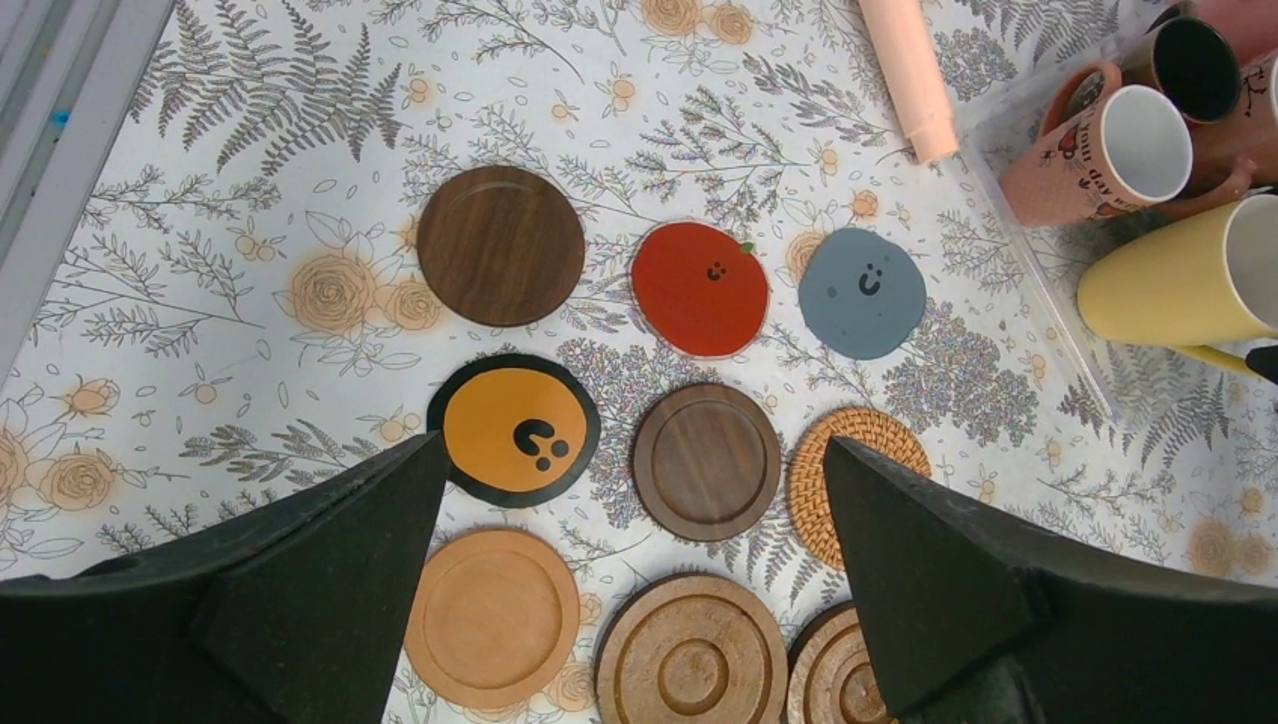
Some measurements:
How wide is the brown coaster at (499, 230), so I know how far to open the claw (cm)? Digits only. 8.9
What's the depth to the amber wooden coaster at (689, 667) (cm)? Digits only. 35.5
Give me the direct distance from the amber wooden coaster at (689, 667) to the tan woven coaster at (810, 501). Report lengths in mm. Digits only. 116
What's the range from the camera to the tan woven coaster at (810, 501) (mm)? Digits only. 383
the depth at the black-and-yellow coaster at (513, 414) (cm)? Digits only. 34.9
